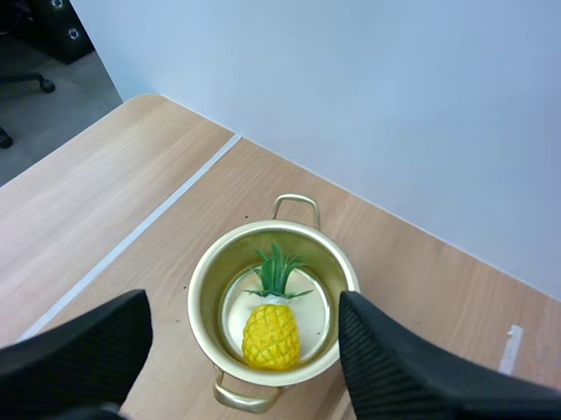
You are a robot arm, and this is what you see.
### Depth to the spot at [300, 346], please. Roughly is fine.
14 inches

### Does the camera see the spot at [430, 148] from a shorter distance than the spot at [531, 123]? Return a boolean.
false

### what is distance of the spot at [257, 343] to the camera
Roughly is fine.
12 inches

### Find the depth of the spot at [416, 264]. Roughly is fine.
17 inches

